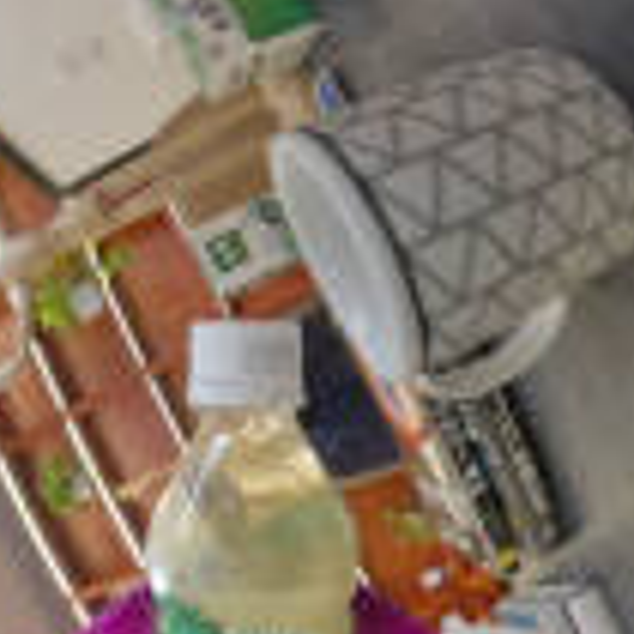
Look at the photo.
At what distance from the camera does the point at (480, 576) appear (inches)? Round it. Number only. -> 93
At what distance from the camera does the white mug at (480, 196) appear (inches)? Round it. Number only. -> 5
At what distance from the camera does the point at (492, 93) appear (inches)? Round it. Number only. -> 5
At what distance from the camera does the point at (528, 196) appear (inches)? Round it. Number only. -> 5
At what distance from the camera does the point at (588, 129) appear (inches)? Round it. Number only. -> 5
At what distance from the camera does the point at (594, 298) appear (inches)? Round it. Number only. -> 7
